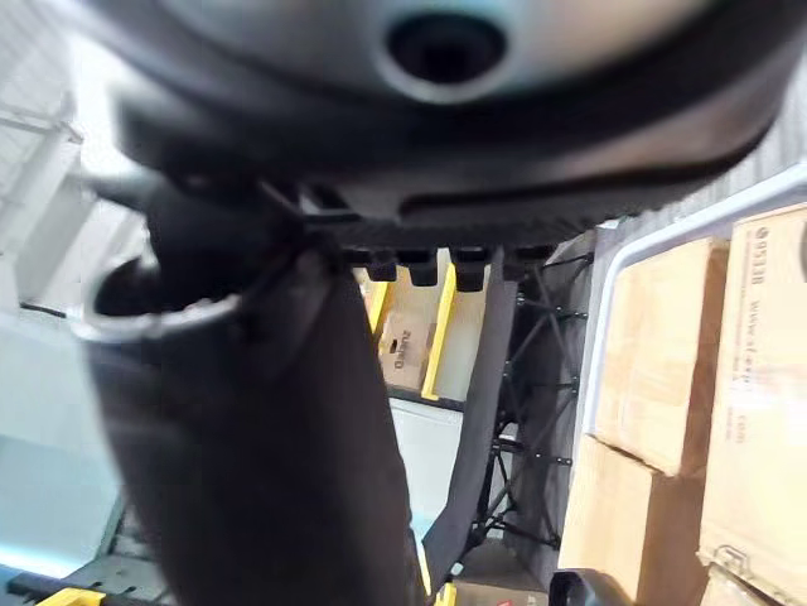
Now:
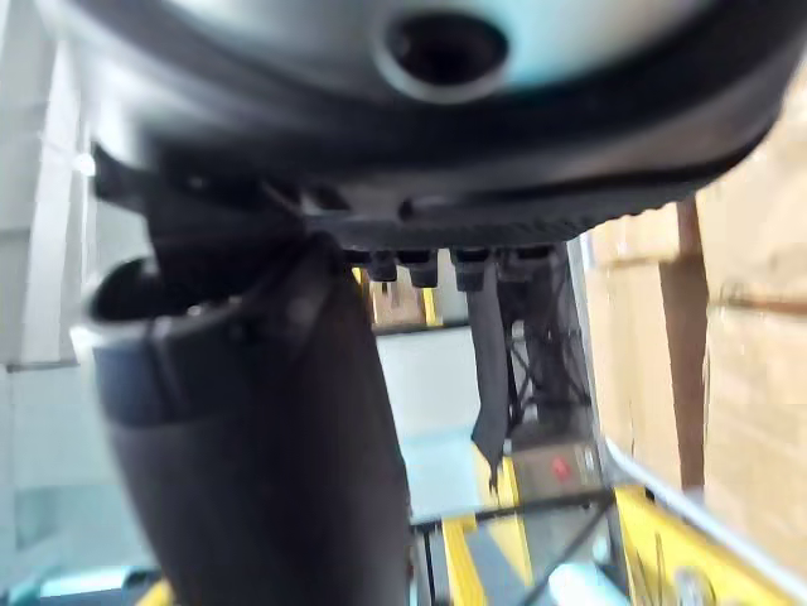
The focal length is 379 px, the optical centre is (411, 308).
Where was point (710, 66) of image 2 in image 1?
on the gripper
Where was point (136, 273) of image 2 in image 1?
on the gripper
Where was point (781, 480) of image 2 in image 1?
out of view
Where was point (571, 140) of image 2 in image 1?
on the gripper
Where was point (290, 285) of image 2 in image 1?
on the gripper
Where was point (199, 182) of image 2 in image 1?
on the gripper
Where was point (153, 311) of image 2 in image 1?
on the gripper
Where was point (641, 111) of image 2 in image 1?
on the gripper
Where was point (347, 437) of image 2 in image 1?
on the gripper
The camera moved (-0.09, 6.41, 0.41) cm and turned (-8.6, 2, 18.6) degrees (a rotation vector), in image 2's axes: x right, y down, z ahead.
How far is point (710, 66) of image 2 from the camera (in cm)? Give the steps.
In image 1: it moves with the camera, so can't triangulate
Depth ≈ 4.5 cm
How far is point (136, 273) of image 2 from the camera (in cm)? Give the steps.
In image 1: it moves with the camera, so can't triangulate
Depth ≈ 5.5 cm
